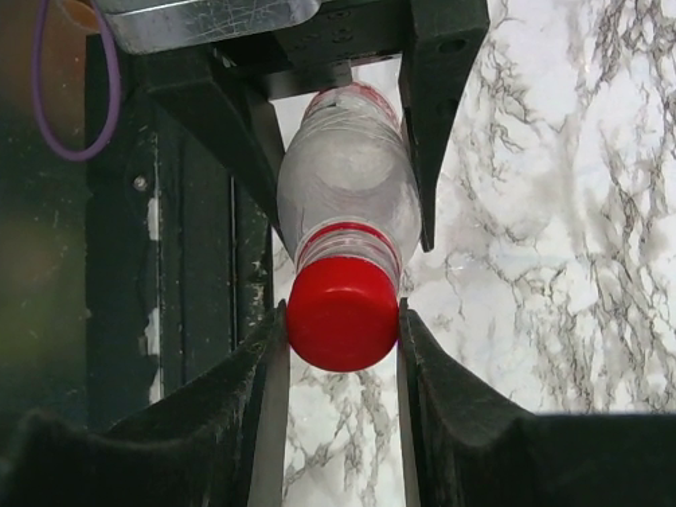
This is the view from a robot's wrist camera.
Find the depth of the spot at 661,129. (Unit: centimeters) About 44.0 cm from the camera.
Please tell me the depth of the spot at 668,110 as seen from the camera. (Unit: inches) 17.4 in.
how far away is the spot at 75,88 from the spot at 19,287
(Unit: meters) About 0.179 m apart.
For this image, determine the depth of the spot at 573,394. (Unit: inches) Its depth is about 17.0 in.
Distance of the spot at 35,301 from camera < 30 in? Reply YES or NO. YES
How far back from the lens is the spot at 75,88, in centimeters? 47.2 cm from the camera.
